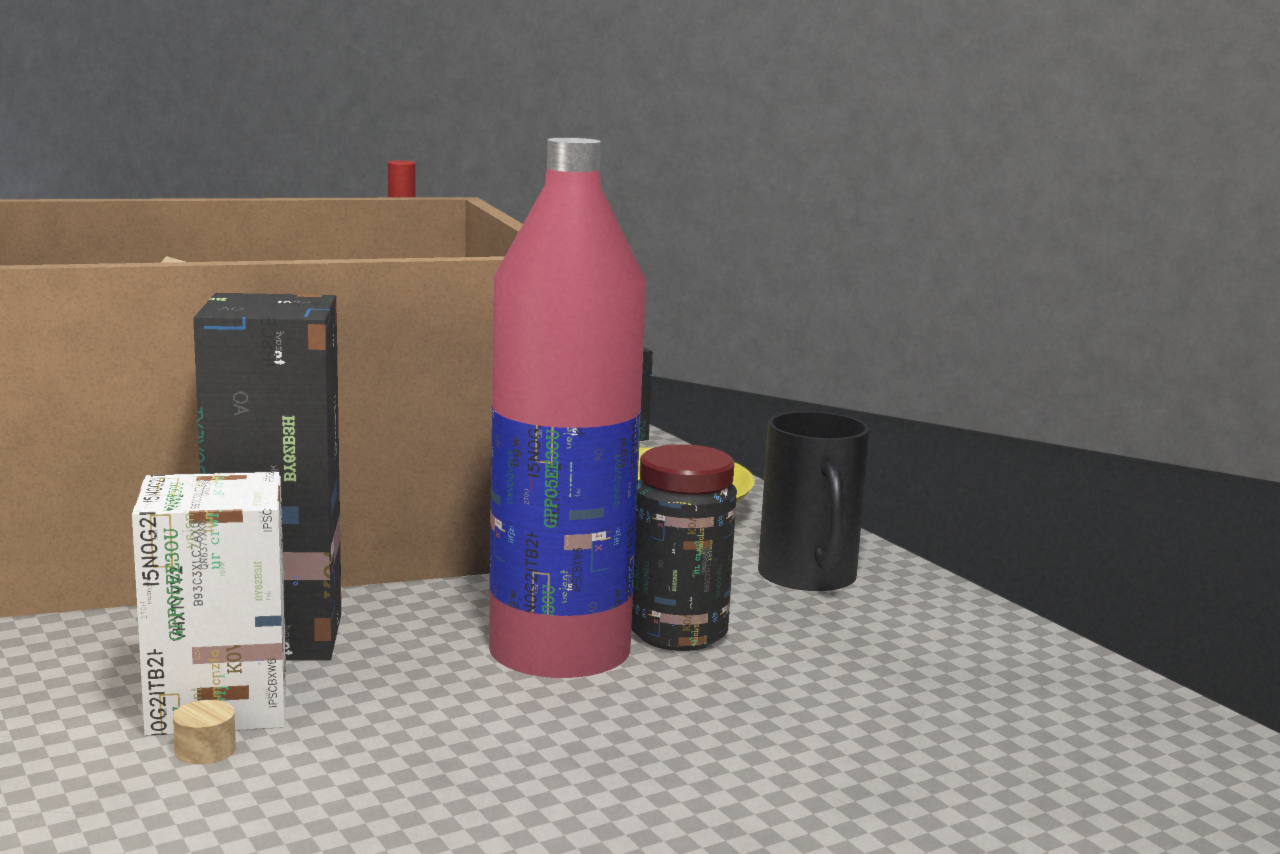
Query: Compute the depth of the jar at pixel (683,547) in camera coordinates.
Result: 0.90 m.
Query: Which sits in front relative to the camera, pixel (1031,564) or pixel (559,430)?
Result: Pixel (559,430).
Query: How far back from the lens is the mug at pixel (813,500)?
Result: 1.01 m.
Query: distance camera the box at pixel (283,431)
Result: 0.85 m.
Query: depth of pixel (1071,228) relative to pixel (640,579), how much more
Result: 2.87 m.
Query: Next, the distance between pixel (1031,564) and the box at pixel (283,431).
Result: 2.46 m.
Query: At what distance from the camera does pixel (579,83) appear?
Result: 4.36 m.
